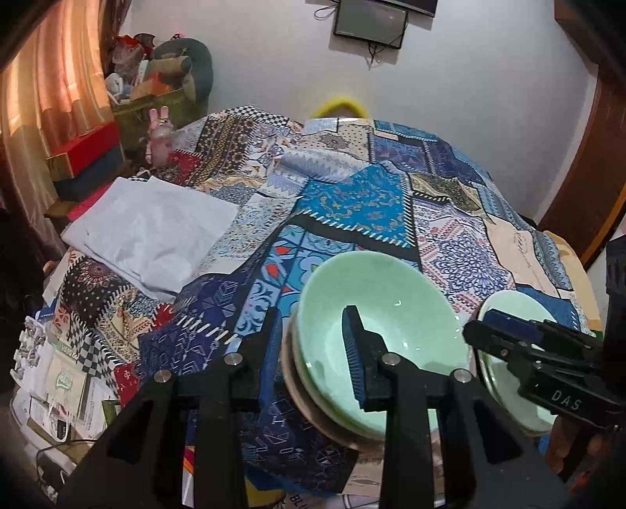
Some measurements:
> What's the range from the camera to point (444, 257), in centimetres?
Around 31.9 cm.
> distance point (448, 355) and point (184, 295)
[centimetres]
About 29.2 cm apart.
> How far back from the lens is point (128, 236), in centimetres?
Point (128, 236) sits about 41.8 cm away.
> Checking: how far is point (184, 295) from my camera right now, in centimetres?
26.5 cm, roughly.
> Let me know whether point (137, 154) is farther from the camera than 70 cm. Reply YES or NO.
YES
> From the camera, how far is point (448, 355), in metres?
About 0.164 m from the camera.
